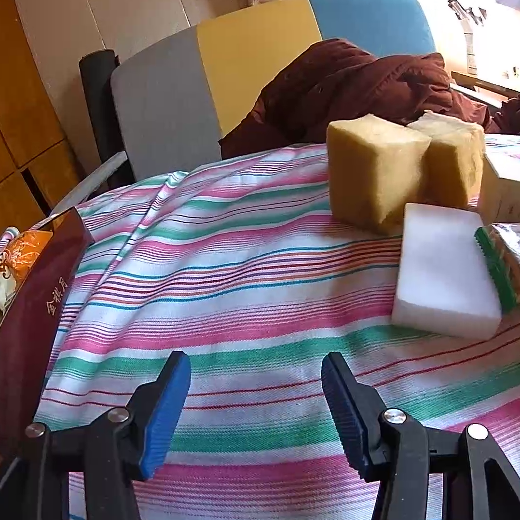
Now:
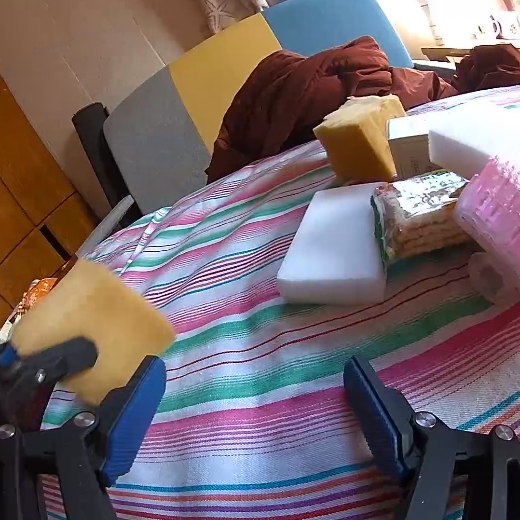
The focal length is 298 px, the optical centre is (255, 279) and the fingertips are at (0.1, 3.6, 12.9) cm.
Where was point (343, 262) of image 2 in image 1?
[463, 294]
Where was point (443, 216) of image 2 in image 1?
out of view
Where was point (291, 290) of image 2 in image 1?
[410, 314]
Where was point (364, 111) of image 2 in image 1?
[456, 134]
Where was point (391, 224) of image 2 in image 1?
[517, 270]
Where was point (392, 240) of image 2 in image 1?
[518, 286]
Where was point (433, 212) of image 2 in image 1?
out of view
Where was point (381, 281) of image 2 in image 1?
[498, 322]
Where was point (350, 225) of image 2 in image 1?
[458, 255]
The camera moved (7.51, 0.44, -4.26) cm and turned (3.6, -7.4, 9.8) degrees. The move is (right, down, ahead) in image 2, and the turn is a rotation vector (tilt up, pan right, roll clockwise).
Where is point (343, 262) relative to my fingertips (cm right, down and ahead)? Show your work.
Same point in image 1: (463, 294)
Lens distortion: too large to triangulate
Estimated depth ≈ 15.0 cm
Right of the camera ≈ 4.6 cm
Down from the camera ≈ -0.9 cm
From the fingertips = (right, down, depth) − fingertips = (4.6, -0.9, 15.0) − (0.1, 3.6, 12.9) = (4.5, -4.5, 2.1) cm
Between the fingers? no
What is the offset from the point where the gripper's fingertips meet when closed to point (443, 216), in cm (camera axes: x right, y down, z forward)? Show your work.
Same point in image 1: out of view, so can't triangulate
Estimated depth ≈ 11.2 cm
Right of the camera ≈ 8.5 cm
Down from the camera ≈ -2.8 cm
From the fingertips = (right, down, depth) − fingertips = (8.5, -2.8, 11.2) − (0.1, 3.6, 12.9) = (8.4, -6.4, -1.7) cm
Between the fingers? no
